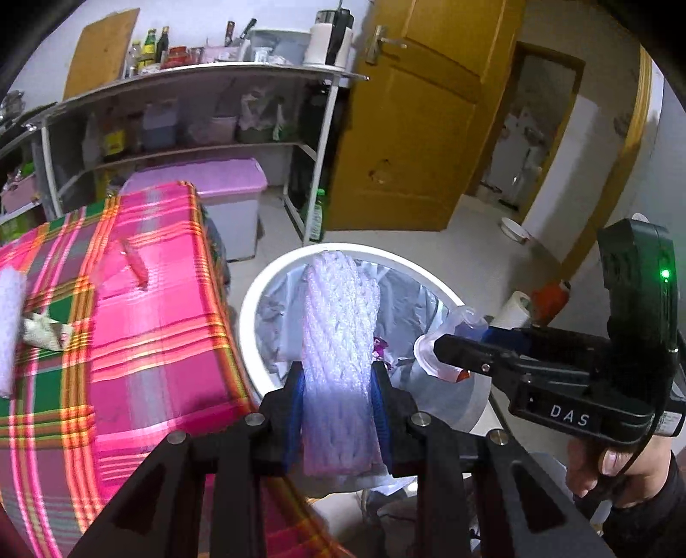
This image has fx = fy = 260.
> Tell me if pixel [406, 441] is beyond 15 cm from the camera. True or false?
False.
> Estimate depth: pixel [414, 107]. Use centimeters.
About 87.9 cm.
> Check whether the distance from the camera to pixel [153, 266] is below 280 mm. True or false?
True.
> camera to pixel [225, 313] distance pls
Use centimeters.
About 18.9 cm.
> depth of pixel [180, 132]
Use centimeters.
About 75.9 cm.
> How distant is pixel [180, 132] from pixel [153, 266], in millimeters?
About 991 mm.
